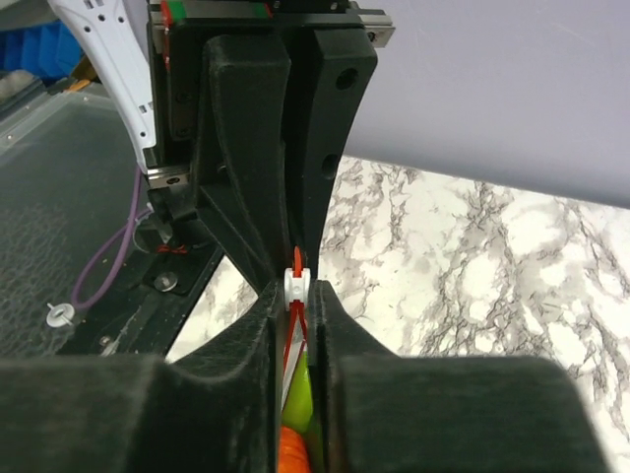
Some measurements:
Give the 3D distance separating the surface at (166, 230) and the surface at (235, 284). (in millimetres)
approximately 116mm
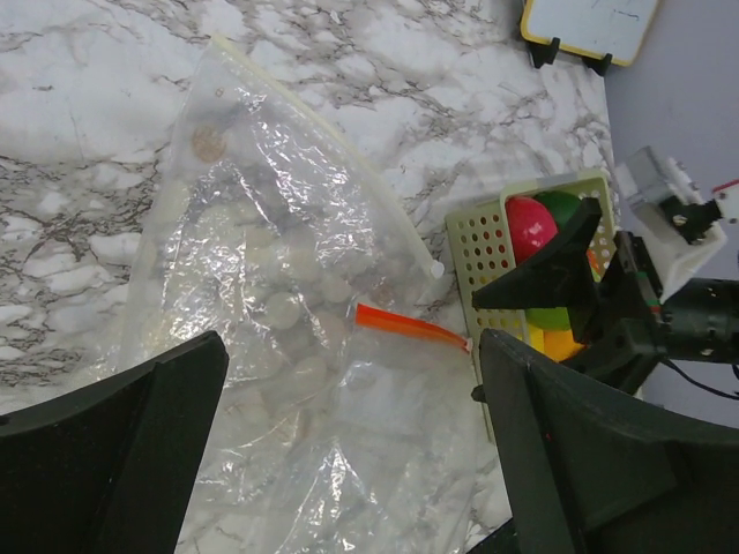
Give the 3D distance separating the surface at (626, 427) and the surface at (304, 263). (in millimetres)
approximately 331mm
